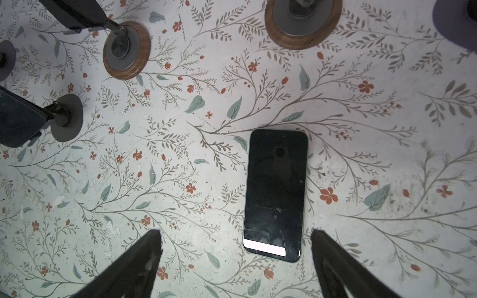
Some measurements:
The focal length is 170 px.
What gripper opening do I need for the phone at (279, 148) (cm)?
6.9 cm
